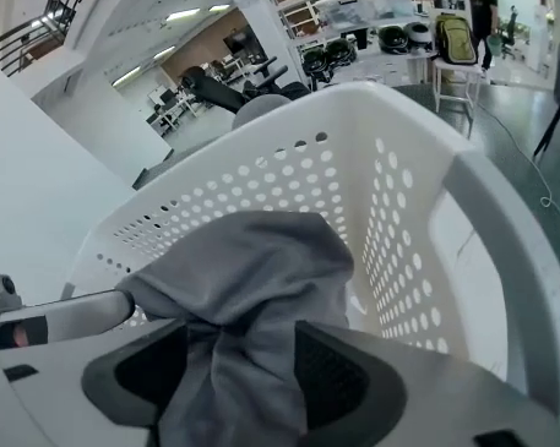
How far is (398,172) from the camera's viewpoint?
0.100m

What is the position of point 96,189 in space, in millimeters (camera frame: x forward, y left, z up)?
(801, 1127, 236)

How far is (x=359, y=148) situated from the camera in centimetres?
12.9

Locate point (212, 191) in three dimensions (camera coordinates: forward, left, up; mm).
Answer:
(160, 61, 30)

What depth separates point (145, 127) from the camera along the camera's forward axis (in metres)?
3.420

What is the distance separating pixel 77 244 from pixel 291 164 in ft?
4.089

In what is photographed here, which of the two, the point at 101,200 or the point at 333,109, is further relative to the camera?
the point at 101,200

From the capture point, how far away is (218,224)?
168 mm

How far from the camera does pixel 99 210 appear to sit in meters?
0.808

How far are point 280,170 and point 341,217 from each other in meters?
0.086

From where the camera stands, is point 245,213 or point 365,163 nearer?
point 365,163

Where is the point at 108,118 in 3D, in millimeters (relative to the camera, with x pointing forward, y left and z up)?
(2598, 3499, 2360)

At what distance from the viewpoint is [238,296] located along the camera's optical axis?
144 millimetres

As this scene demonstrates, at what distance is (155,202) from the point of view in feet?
0.534

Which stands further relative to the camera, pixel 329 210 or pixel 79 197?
pixel 79 197

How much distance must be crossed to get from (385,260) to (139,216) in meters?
0.254

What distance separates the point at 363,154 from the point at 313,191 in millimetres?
54

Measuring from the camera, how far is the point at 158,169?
346.8 cm

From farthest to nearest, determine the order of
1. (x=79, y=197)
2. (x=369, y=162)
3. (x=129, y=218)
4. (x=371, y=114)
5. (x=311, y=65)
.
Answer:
1. (x=311, y=65)
2. (x=79, y=197)
3. (x=129, y=218)
4. (x=369, y=162)
5. (x=371, y=114)

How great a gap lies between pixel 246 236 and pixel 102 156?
14.525ft

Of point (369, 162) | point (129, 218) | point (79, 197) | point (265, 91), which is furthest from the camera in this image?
point (265, 91)

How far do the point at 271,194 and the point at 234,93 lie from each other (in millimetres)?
1646

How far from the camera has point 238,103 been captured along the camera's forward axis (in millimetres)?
1305
